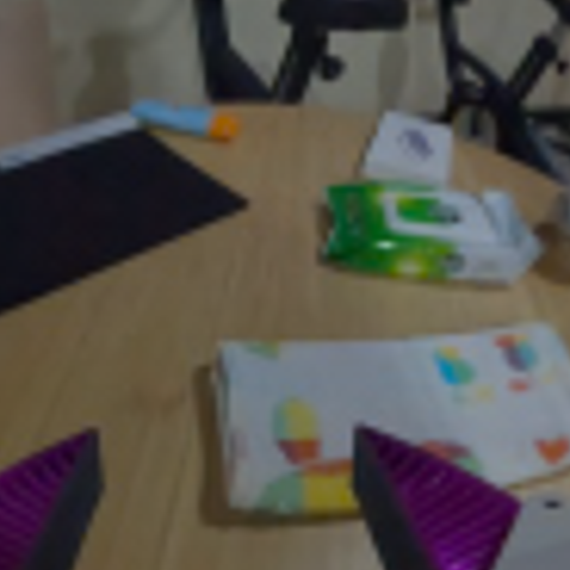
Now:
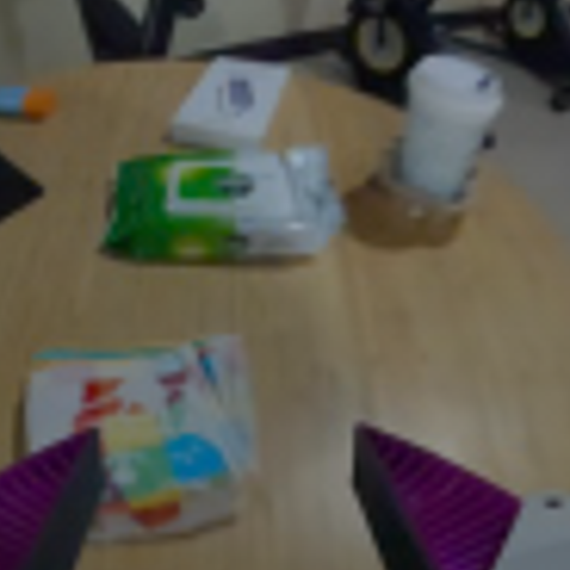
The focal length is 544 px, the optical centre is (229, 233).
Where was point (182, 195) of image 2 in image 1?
[401, 217]
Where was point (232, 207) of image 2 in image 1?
[447, 231]
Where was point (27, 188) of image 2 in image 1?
[231, 199]
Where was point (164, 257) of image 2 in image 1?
[384, 271]
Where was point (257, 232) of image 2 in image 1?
[470, 255]
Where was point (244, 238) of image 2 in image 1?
[460, 259]
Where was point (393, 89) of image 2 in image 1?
hidden
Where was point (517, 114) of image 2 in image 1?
out of view
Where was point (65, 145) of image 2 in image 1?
[257, 167]
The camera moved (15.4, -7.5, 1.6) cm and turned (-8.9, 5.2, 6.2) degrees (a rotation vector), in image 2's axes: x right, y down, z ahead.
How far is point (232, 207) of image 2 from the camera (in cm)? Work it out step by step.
Match in image 1: (447, 231)
Lens distortion: too large to triangulate
Depth by eye ≈ 48.0 cm
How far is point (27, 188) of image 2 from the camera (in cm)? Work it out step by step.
Match in image 1: (231, 199)
Lens distortion: too large to triangulate
Depth by eye ≈ 54.4 cm
